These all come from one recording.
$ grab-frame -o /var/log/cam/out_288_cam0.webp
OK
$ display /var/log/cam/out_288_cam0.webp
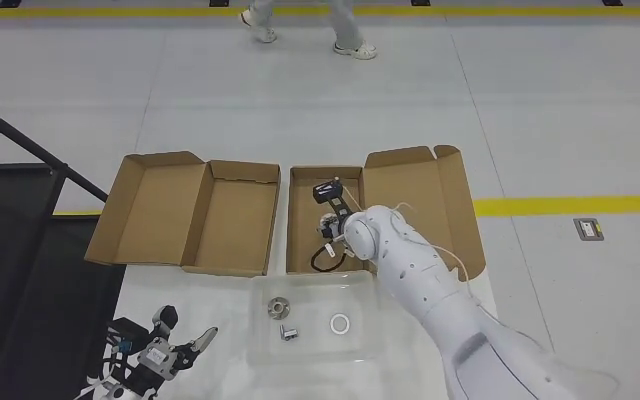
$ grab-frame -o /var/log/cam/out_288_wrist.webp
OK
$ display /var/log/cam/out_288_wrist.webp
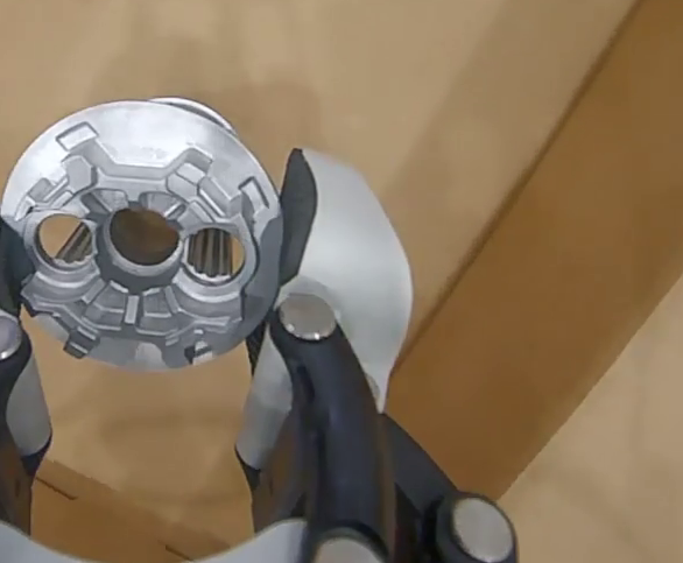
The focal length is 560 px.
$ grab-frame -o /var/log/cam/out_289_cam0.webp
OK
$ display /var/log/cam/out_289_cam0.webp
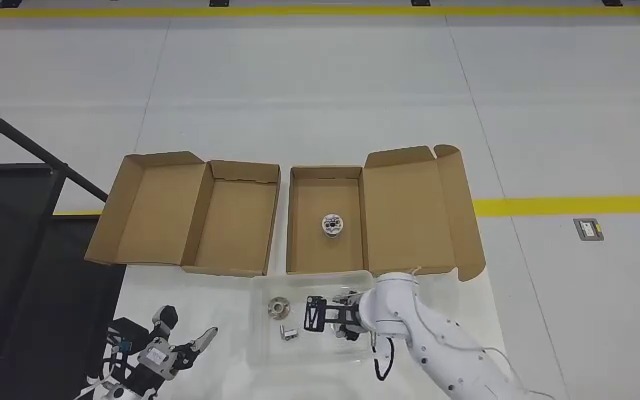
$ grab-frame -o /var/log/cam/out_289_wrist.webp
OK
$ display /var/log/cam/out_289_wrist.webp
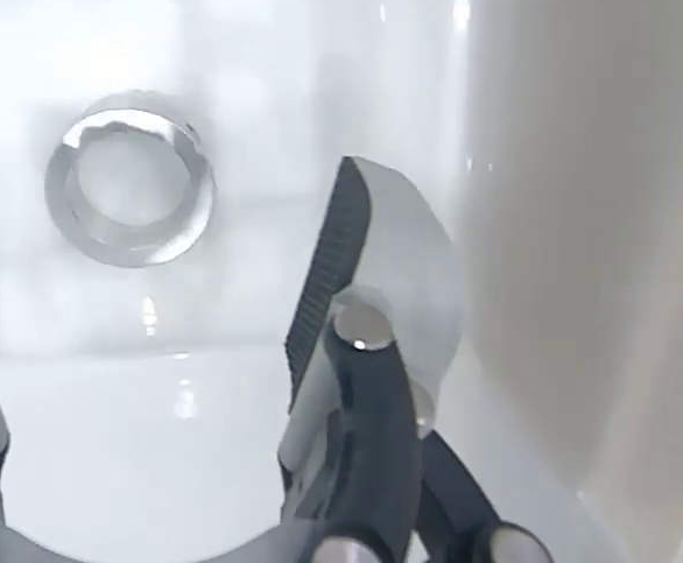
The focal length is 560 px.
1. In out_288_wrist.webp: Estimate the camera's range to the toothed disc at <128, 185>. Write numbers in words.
One hundred four millimetres.
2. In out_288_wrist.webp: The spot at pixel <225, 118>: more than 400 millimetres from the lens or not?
No.
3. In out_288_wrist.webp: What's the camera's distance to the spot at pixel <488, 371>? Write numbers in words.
One hundred sixty-four millimetres.
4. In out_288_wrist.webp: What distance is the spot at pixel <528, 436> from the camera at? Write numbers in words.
One hundred forty-three millimetres.
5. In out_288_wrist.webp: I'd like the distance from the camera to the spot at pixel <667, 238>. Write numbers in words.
One hundred thirty-one millimetres.
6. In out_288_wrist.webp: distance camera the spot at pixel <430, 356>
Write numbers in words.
One hundred ninety millimetres.
